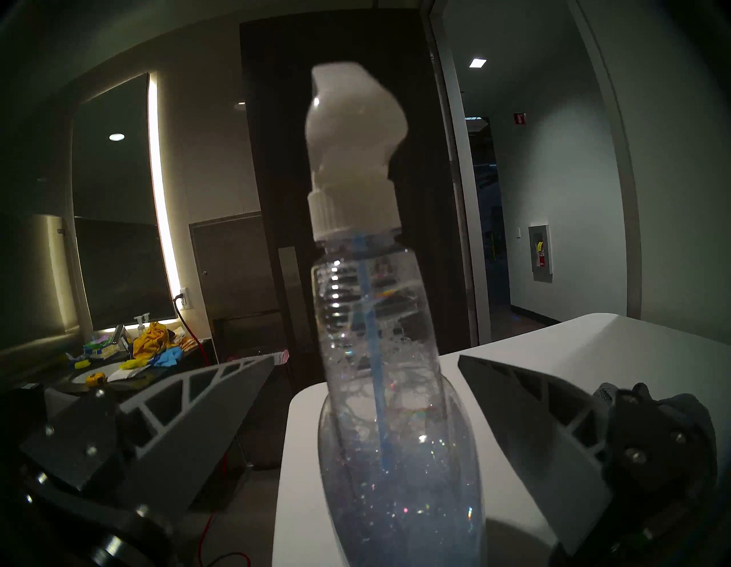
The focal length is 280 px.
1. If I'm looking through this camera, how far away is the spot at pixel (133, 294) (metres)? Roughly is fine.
1.4
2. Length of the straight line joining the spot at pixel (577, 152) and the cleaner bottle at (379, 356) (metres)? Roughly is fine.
3.1
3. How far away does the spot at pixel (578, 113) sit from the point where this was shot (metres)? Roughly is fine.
2.0
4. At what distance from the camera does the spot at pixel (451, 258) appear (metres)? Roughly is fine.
1.4
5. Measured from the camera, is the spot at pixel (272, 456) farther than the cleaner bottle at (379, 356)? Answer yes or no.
Yes.
